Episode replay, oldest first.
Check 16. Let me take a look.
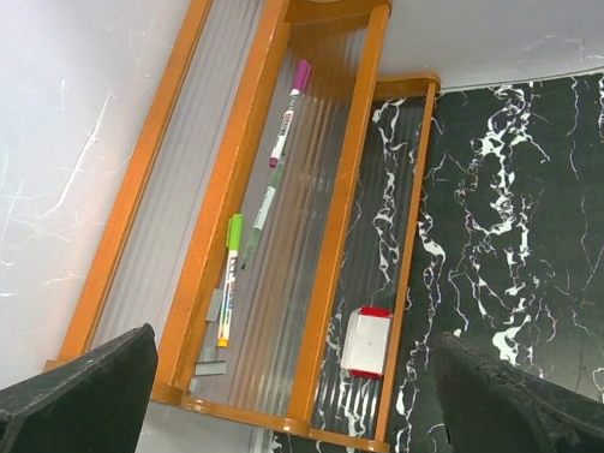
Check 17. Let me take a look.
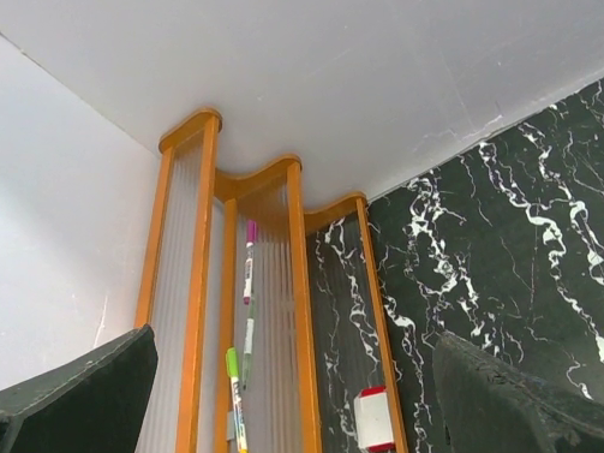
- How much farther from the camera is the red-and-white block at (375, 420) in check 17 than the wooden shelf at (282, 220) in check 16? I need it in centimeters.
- 10.8cm
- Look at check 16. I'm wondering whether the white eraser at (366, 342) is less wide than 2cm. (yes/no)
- no
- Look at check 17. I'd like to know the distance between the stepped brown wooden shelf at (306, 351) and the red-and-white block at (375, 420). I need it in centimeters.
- 14.4cm
